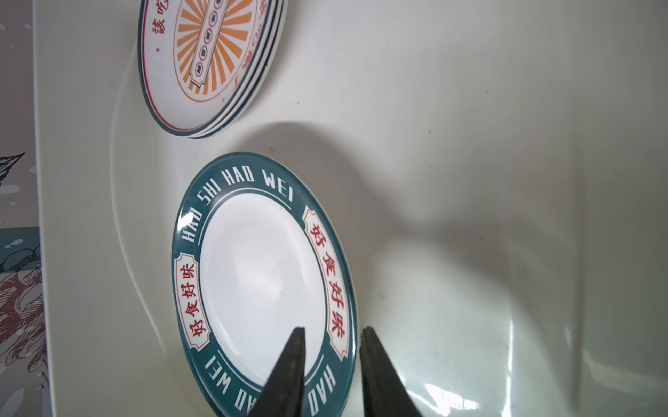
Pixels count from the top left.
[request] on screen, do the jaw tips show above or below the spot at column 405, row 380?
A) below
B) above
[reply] B
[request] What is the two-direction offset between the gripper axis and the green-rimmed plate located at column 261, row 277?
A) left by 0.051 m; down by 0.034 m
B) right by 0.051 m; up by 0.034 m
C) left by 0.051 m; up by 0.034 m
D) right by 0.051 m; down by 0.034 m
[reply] A
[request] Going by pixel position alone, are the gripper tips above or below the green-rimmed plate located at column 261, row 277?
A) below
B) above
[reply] A
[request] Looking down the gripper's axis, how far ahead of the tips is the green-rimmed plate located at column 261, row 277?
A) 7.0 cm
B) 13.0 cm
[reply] A
